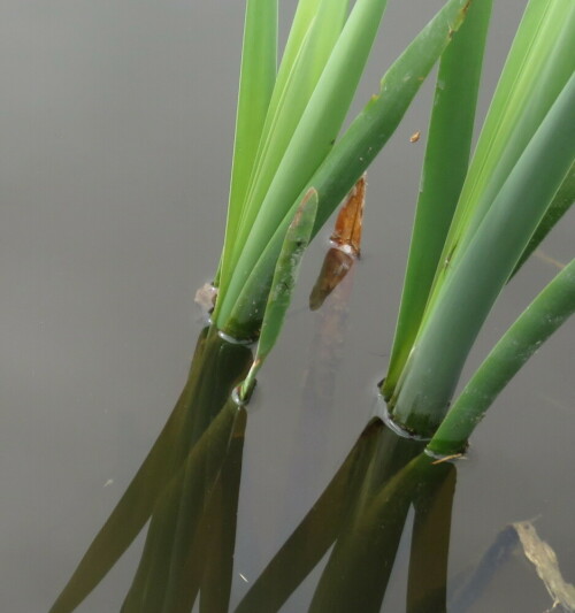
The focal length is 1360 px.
Prompt: i need the depth for the narrow blade of grass @ (x=284, y=283)
[inches] Just the number.
Response: 27.3

